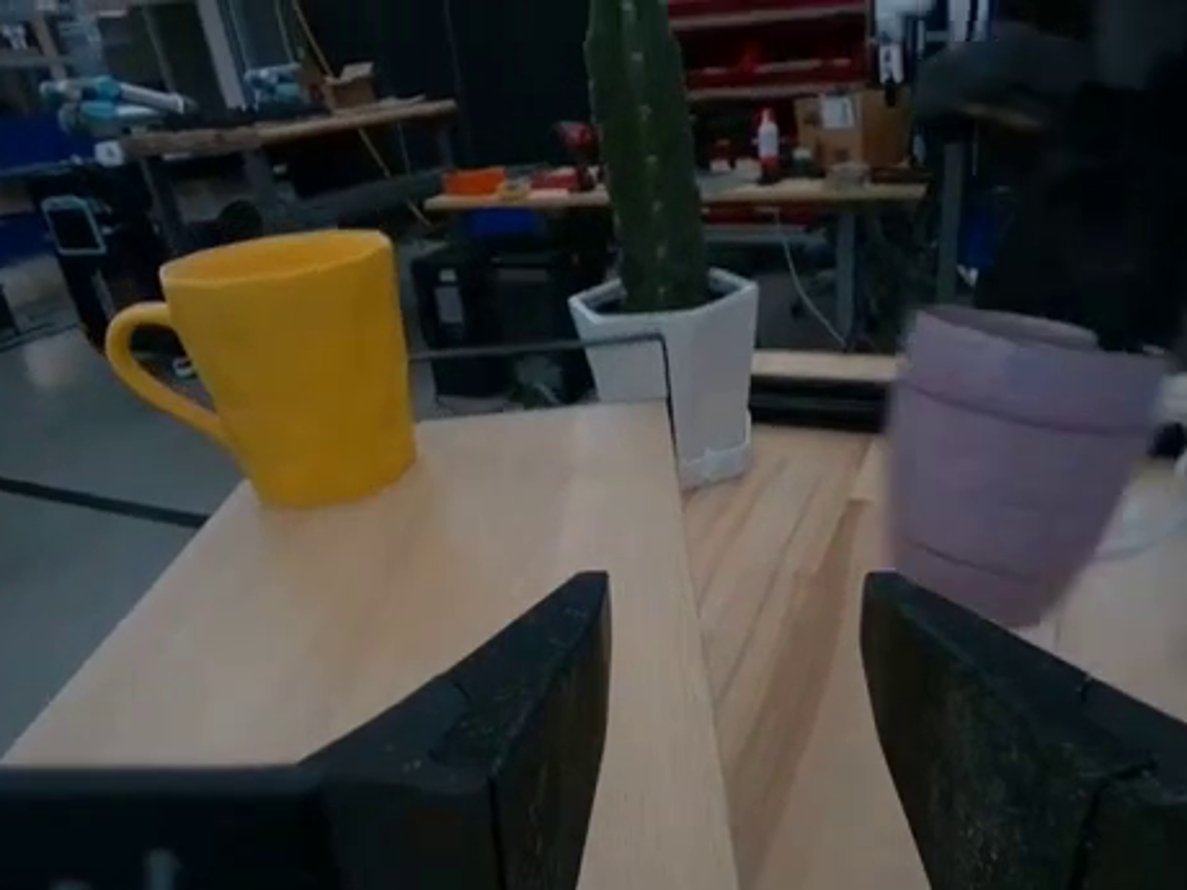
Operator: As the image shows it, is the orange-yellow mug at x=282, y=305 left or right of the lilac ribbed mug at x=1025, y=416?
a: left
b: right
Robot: a
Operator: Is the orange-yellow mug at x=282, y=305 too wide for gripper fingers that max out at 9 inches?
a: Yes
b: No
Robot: b
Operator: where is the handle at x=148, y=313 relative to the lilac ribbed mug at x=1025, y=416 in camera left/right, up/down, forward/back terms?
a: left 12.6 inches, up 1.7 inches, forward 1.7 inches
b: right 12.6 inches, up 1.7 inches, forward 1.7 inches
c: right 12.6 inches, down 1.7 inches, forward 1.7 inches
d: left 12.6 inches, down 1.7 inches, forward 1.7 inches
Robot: a
